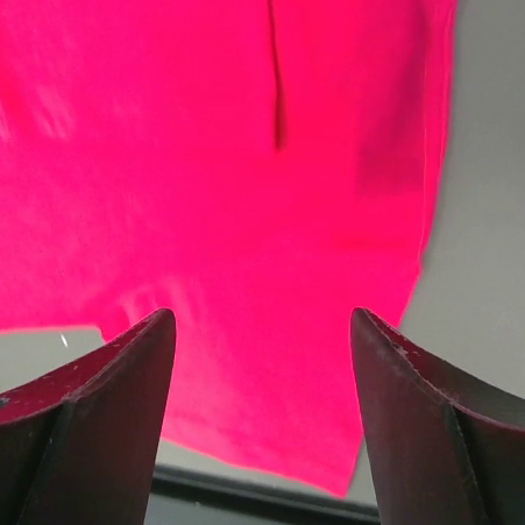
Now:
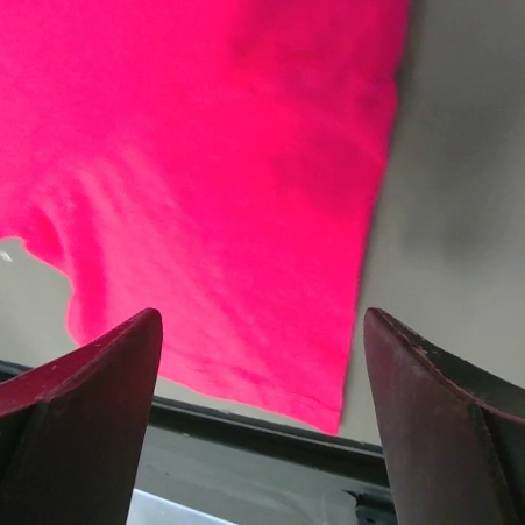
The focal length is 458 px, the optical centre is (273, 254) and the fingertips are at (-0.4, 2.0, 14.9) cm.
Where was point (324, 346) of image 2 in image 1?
[344, 424]
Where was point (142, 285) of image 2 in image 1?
[198, 370]
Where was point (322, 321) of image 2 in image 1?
[346, 405]
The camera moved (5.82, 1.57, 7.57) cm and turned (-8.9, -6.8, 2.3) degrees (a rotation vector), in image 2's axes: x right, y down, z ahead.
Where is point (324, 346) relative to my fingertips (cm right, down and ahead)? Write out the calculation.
In image 1: (344, 424)
Lens distortion: small
Without the rotation = (344, 424) rotated by (8.9, 6.8, -2.3) degrees = (402, 346)
Parallax in x = 402 - 324 = 78 px
Pixels from centre = 402 - 273 = 129 px
Depth = (focal length * move right - pixels from centre * move ahead) / parallax = (458 * 5.82 - 129 * 7.57) / 78 = (2665.56 - 976.53) / 78 = 1689.03 / 78 = 21.7 cm
Right of the camera = (x - centre x) * depth / focal length = (324 - 273) * 21.7 / 458 = 2.4 cm
Down from the camera = (y - centre y) * depth / focal length = (346 - 254) * 21.7 / 458 = 4.4 cm
Offset = (right, down, depth) - fingertips = (2.4, 4.4, 21.7) - (-0.4, 2.0, 14.9) = (2.8, 2.4, 6.8) cm
Would the fingertips close on that exact spot? no
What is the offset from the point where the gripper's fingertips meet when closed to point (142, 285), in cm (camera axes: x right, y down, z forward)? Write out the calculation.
In image 1: (198, 370)
Lens distortion: small
Without the rotation = (198, 370) rotated by (8.9, 6.8, -2.3) degrees = (257, 297)
Parallax in x = 257 - 142 = 115 px
Pixels from centre = 257 - 273 = -16 px
Depth = (focal length * move right - pixels from centre * move ahead) / parallax = (458 * 5.82 - (-16) * 7.57) / 115 = (2665.56 - (-121.12)) / 115 = 2786.68 / 115 = 24.2 cm
Right of the camera = (x - centre x) * depth / focal length = (142 - 273) * 24.2 / 458 = -6.9 cm
Down from the camera = (y - centre y) * depth / focal length = (285 - 254) * 24.2 / 458 = 1.6 cm
Offset = (right, down, depth) - fingertips = (-6.9, 1.6, 24.2) - (-0.4, 2.0, 14.9) = (-6.5, -0.4, 9.3) cm
Would the fingertips close on that exact spot? no
